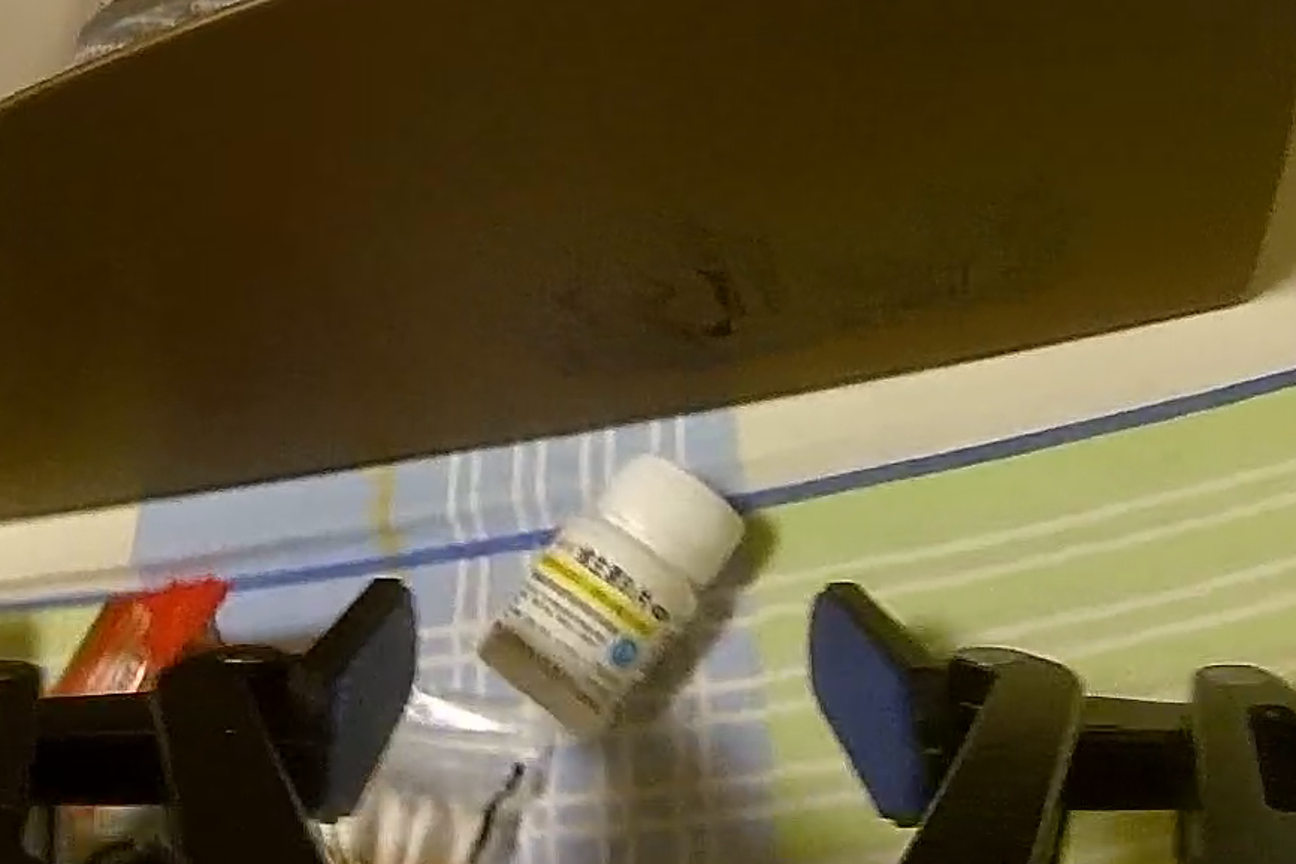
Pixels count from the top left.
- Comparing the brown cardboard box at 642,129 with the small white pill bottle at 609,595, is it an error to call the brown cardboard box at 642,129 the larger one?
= no
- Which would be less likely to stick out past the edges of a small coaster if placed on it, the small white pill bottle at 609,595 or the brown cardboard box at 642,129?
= the small white pill bottle
